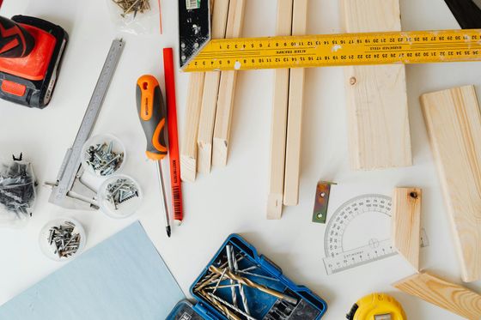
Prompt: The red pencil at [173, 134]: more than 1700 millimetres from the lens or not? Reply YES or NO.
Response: NO.

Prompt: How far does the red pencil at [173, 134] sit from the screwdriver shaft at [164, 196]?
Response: About 71 millimetres.

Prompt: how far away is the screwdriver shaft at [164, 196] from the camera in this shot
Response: About 734 millimetres.

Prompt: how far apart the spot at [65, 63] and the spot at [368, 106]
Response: About 347 millimetres.

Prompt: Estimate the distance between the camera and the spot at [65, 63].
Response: About 754 millimetres.

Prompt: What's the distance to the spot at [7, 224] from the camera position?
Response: About 741 millimetres.

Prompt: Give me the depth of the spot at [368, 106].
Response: About 685 millimetres.

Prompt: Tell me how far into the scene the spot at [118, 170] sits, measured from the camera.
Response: About 739 millimetres.

